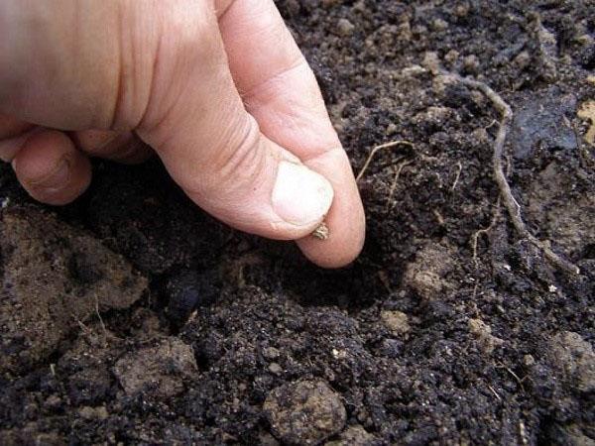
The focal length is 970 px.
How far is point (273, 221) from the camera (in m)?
0.259
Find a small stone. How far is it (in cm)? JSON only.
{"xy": [157, 369], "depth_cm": 23.8}
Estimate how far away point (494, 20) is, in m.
0.304
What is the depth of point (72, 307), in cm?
25.2
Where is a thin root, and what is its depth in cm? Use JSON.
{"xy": [502, 176], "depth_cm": 27.1}
